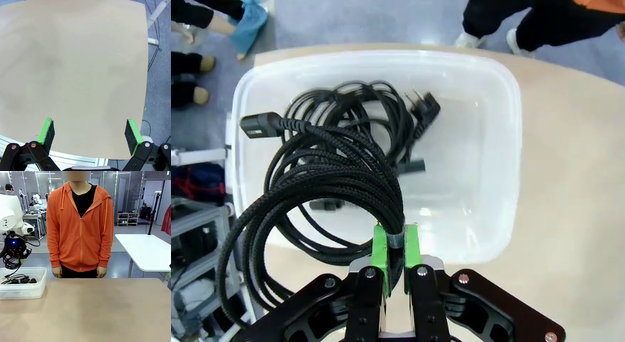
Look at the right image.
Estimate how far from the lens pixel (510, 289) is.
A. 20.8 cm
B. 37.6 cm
B
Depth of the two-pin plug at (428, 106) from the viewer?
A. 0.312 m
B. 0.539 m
A
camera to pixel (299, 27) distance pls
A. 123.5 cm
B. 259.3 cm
A
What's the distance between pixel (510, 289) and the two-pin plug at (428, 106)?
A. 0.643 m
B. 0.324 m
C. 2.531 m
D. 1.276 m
B
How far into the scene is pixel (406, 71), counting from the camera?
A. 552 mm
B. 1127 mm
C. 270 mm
C
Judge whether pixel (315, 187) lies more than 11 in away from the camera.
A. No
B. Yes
A
